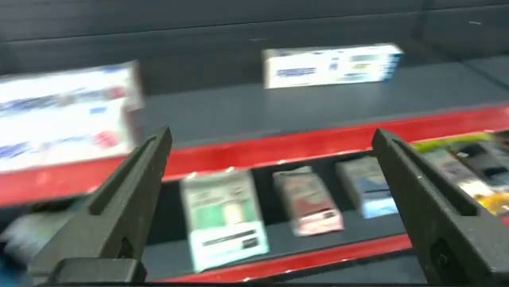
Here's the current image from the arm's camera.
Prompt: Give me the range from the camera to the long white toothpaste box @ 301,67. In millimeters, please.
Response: About 424 millimeters

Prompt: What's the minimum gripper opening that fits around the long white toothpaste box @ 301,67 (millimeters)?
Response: About 62 millimeters

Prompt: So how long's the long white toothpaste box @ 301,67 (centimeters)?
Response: About 22.4 centimeters

